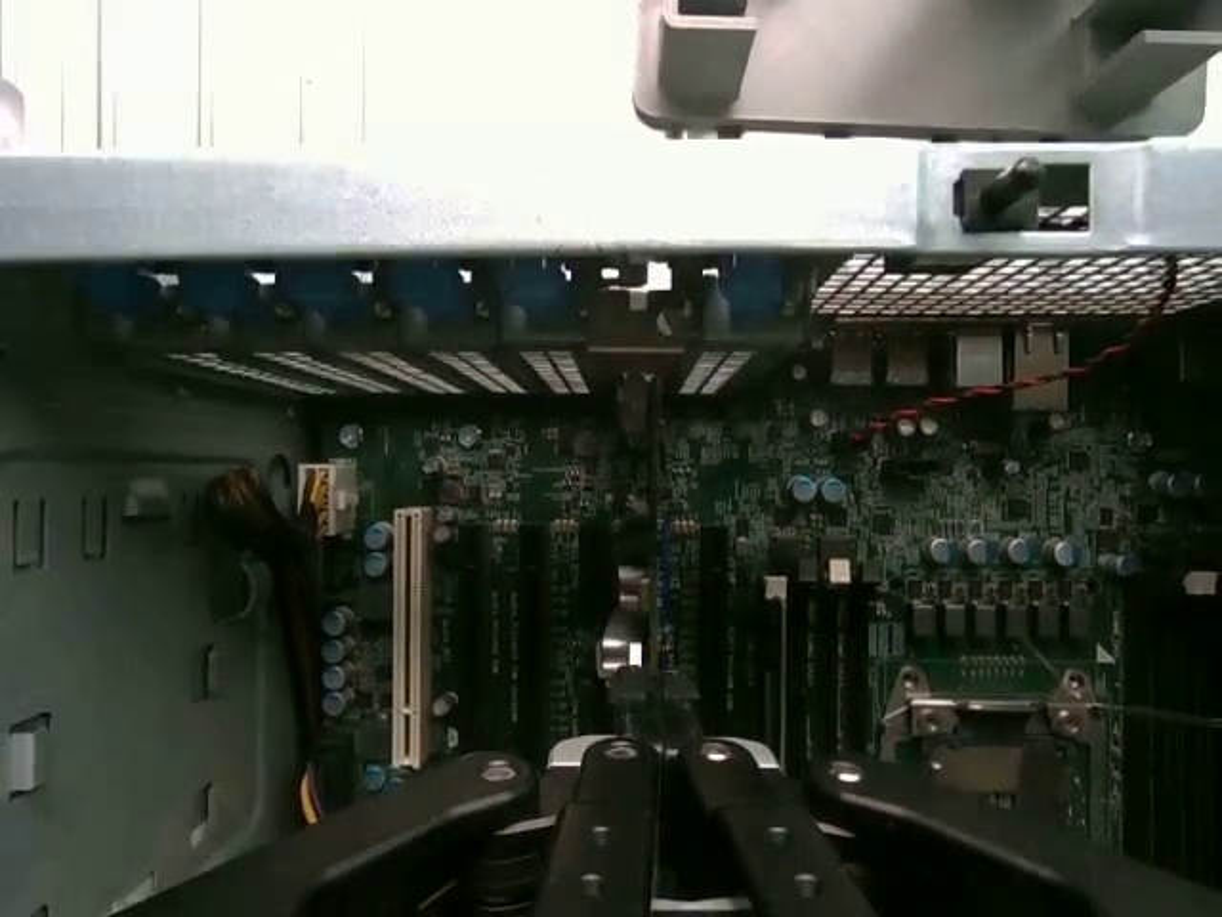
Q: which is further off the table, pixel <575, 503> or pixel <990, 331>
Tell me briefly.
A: The one that's higher is pixel <990, 331>.
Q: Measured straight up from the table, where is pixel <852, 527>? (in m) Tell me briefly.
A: Pixel <852, 527> is 0.000 metres above the table.
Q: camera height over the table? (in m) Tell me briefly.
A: The lens's height over the table is 0.262 metres.
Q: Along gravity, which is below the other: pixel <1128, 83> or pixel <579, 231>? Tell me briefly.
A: Of pixel <1128, 83> and pixel <579, 231>, pixel <1128, 83> is lower.
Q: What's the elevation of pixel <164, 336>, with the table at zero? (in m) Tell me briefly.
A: Measured up from the table, pixel <164, 336> is at 0.111 metres.
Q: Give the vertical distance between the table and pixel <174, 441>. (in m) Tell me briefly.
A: Measured up from the table, pixel <174, 441> is at 0.075 metres.
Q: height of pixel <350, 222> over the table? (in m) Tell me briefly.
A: Measured up from the table, pixel <350, 222> is at 0.156 metres.
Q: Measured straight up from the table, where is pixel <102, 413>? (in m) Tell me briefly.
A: Pixel <102, 413> is 0.101 metres above the table.
